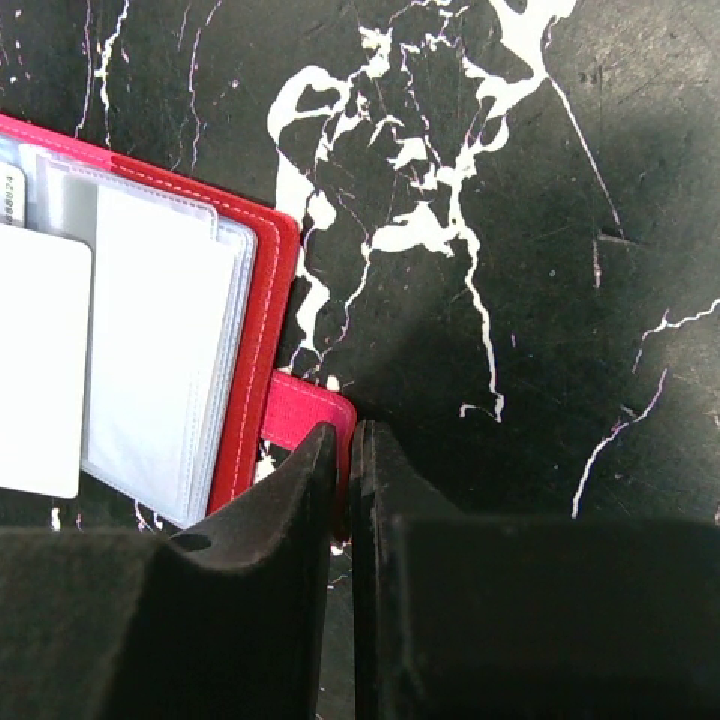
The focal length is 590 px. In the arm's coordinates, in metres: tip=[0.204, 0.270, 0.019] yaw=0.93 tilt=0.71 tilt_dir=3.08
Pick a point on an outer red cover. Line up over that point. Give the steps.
Outer red cover: pixel (276, 258)
Where the gripper would land: (350, 429)
Gap right in the picture ≈ -0.018 m
Gap up in the picture ≈ 0.043 m
Picture right, in the arm's axes = (cos(yaw), sin(yaw)) = (cos(0.93), sin(0.93)) = (0.598, 0.802)
Picture up, in the arm's axes = (-sin(yaw), cos(yaw)) = (-0.802, 0.598)
Move = gap right × picture right + gap up × picture up = -0.018 × (0.598, 0.802) + 0.043 × (-0.802, 0.598) = (-0.045, 0.011) m
Target = tip + move = (0.204, 0.270) + (-0.045, 0.011) = (0.159, 0.281) m
Distance to move = √((-0.045)² + 0.011²) = 0.046 m
Lined up already (within 0.02 m)? 0.046 ≥ 0.02, so no
